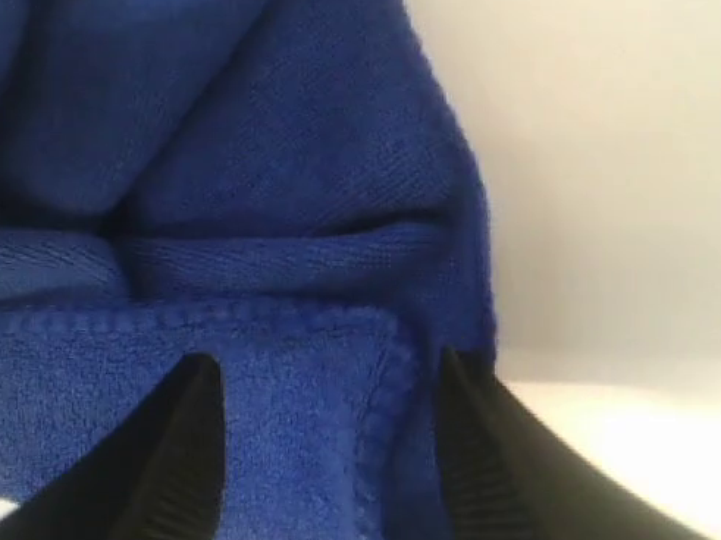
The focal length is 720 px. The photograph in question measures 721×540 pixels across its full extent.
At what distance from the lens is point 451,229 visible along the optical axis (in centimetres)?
13.2

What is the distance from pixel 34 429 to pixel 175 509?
0.078 m

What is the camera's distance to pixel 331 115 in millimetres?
134

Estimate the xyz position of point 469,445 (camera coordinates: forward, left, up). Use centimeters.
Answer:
(10.0, -1.4, -2.3)

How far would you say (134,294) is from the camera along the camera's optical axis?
15.2cm

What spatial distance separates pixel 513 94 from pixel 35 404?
115 mm

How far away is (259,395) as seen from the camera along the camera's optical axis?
5.74 inches

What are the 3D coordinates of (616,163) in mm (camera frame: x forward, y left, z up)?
(130, -45, 19)

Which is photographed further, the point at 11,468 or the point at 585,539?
the point at 11,468

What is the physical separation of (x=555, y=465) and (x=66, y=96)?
0.354 feet

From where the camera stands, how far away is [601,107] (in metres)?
0.129

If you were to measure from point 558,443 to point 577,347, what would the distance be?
0.176 ft

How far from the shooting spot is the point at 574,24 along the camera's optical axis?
0.416 ft

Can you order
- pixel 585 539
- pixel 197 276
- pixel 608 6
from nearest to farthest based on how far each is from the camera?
1. pixel 585 539
2. pixel 608 6
3. pixel 197 276

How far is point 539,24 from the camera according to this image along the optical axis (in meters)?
0.129

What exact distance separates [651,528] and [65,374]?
116 mm

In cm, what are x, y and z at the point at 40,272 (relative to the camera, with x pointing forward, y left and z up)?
(14.4, 6.5, 0.0)

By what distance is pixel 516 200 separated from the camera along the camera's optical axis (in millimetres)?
138

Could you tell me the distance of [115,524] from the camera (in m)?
0.071

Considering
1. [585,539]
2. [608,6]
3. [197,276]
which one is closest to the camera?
[585,539]

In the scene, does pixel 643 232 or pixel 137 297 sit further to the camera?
pixel 137 297

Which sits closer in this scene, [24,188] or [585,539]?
[585,539]
